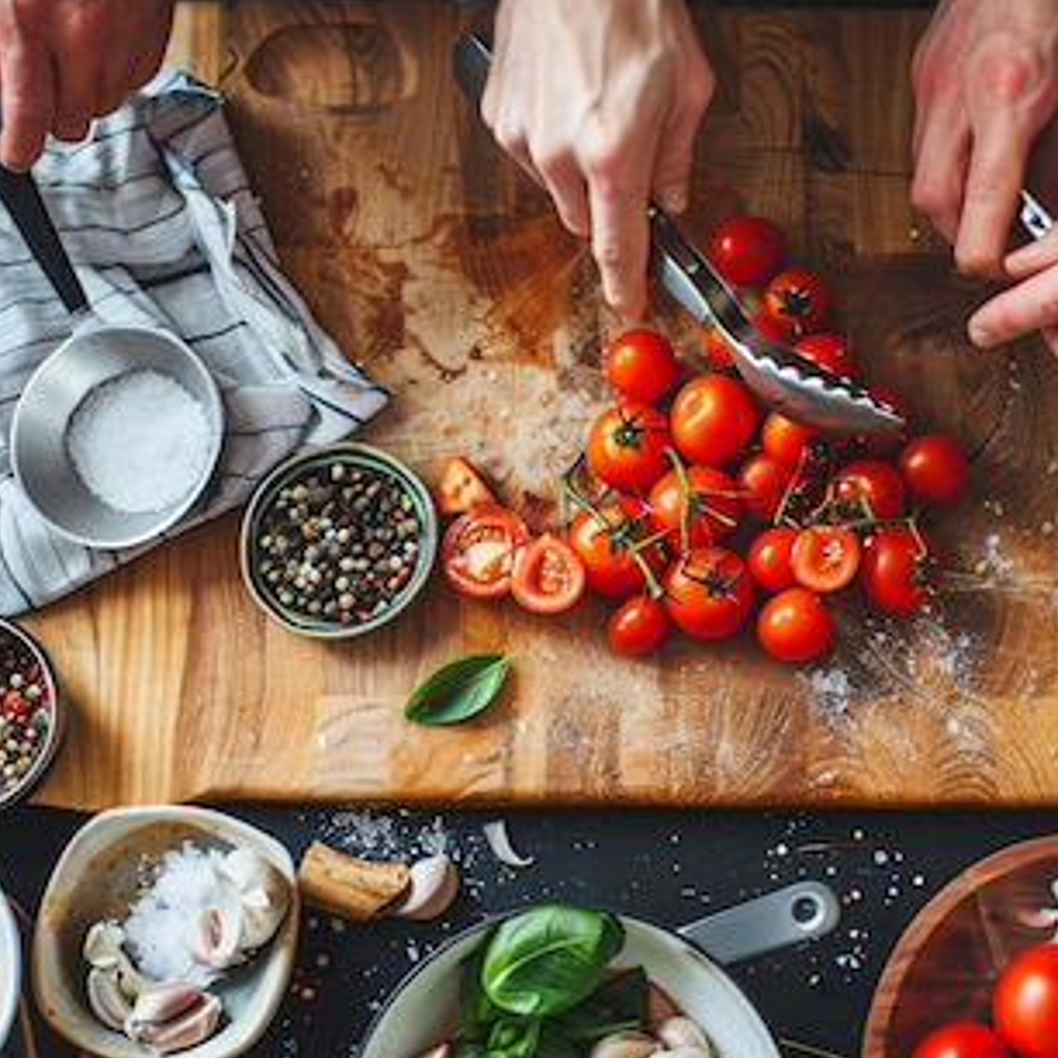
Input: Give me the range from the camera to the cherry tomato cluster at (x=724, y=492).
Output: 950 millimeters
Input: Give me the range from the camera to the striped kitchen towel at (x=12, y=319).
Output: 962 millimeters
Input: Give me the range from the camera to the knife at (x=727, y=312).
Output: 927 millimeters
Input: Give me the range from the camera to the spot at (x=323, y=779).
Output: 943 millimeters
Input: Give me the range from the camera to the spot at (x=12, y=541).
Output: 946 millimeters
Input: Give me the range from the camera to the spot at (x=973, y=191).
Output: 908 millimeters
